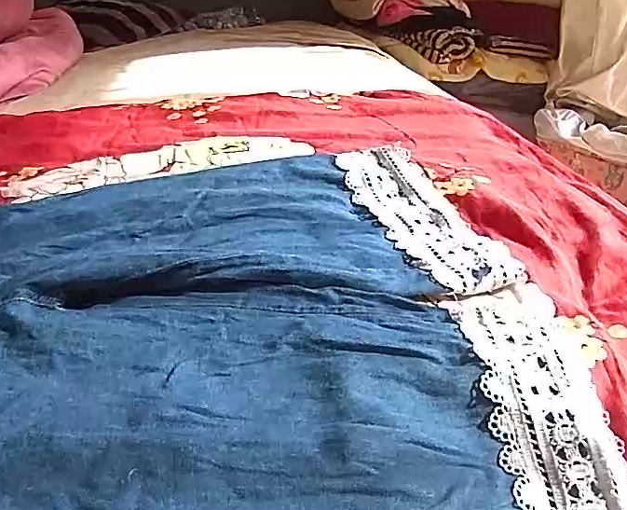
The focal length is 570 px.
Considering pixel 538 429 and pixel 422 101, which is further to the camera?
pixel 422 101

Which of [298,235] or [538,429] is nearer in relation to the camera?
[538,429]

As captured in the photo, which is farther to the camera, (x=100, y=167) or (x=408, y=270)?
(x=100, y=167)

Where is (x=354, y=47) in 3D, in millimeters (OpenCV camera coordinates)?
(122, -522, 1370)

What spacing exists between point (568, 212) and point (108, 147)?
46.5cm

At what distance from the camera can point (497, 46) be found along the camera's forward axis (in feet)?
5.562

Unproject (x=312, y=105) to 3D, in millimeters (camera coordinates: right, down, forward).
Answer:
(5, -200, 752)

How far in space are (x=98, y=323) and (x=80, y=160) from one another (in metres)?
0.351

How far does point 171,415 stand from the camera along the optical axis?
23.1 cm

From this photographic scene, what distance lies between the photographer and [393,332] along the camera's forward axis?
0.936 feet

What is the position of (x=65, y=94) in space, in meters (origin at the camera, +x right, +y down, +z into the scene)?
(-0.441, -0.323, 0.982)

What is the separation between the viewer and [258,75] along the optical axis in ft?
3.255

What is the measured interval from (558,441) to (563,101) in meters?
1.644

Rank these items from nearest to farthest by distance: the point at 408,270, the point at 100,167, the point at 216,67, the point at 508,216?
the point at 408,270 < the point at 508,216 < the point at 100,167 < the point at 216,67

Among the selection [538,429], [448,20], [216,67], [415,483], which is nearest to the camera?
[415,483]

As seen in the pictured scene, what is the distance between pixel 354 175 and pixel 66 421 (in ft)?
1.051

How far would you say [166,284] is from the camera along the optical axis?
1.001ft

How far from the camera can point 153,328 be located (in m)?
0.277

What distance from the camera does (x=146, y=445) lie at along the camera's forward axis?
215 mm

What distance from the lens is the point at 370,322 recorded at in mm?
295

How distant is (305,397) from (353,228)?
0.597 feet

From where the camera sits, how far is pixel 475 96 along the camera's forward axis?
1684 mm

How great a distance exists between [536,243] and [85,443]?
1.083ft
